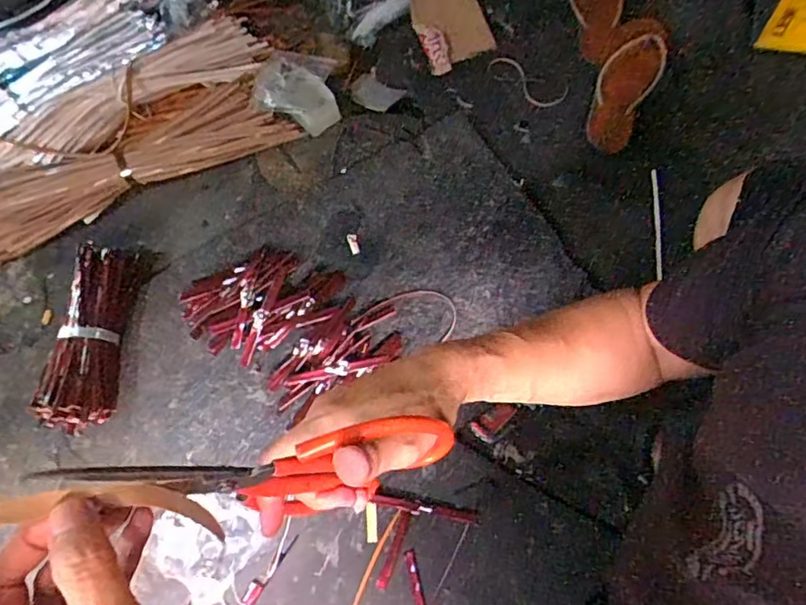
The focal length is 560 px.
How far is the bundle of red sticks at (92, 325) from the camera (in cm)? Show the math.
Endpoints: (121, 248), (65, 431)
Physical size ≈ 26.9 cm
Size in pixels = √((121 - 65)² + (431 - 248)²) = 191 px
Depth = focal length × physical size / size in pixels = 560 × 26.9 / 191 = 78.9 cm
